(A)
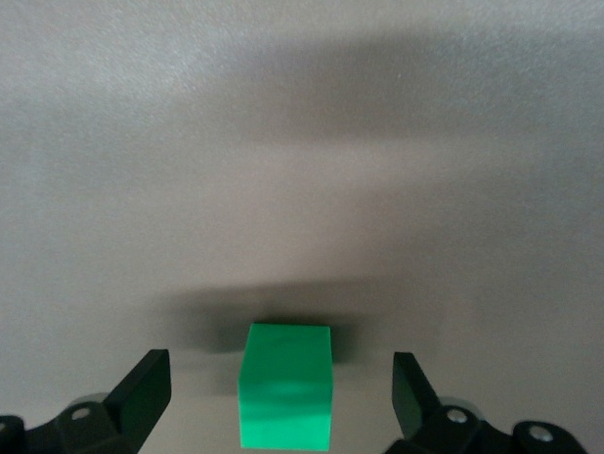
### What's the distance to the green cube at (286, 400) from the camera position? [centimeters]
13.3 cm

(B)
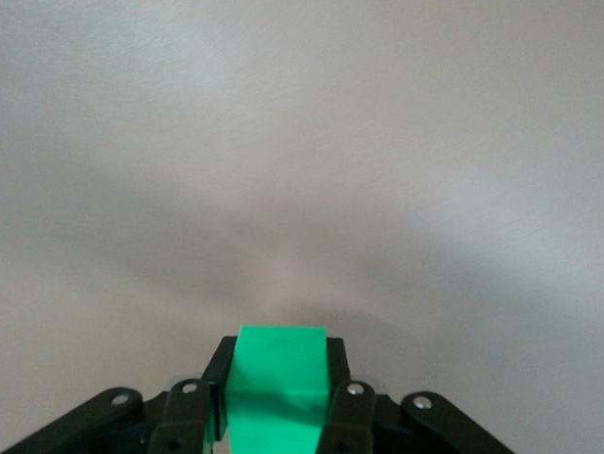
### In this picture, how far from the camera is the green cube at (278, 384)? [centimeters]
12.7 cm

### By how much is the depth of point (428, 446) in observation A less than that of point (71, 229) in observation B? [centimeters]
14.0 cm

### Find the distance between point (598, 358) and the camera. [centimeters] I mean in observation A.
15.8 cm

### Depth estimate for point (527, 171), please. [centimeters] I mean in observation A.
13.6 cm

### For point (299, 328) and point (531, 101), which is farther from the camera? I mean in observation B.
point (531, 101)

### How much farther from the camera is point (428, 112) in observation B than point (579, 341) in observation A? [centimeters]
6.0 cm

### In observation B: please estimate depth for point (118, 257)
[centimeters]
23.0 cm

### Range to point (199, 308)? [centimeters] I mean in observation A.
16.0 cm

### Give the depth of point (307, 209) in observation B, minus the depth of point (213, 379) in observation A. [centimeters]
5.4 cm

